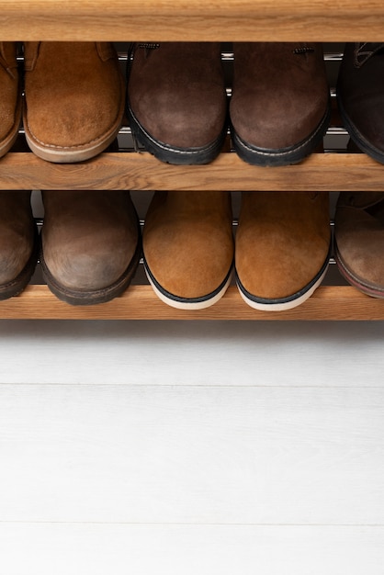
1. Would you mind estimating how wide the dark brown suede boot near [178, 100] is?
110 millimetres.
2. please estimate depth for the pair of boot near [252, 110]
1159 millimetres.
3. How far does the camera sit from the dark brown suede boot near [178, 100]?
1167 millimetres.
